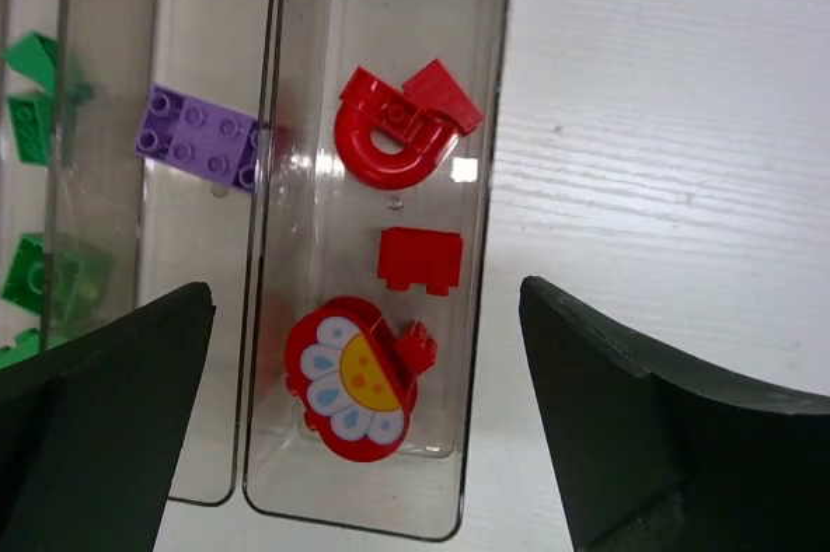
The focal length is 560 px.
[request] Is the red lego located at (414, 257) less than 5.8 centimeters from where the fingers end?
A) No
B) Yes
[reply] A) No
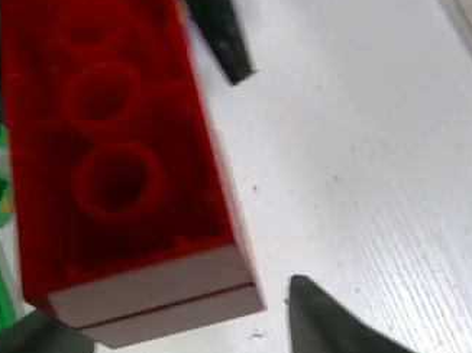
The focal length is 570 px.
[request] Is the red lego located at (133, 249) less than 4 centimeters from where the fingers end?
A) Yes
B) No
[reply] B) No
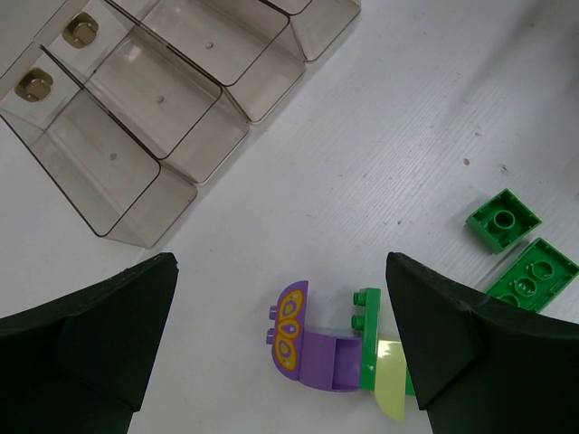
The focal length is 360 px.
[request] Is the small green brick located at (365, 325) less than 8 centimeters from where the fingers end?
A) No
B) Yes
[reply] A) No
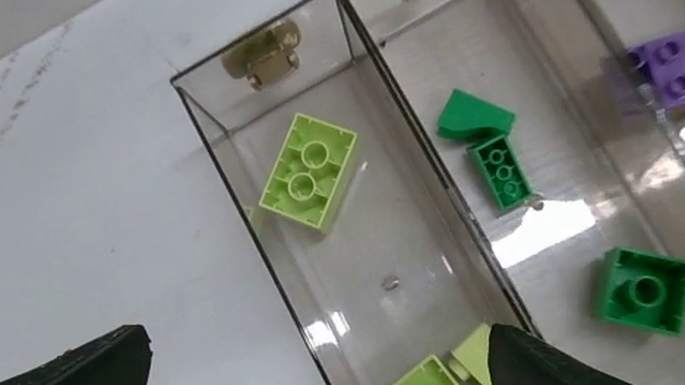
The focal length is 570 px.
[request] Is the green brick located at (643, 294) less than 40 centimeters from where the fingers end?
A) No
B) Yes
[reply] B) Yes
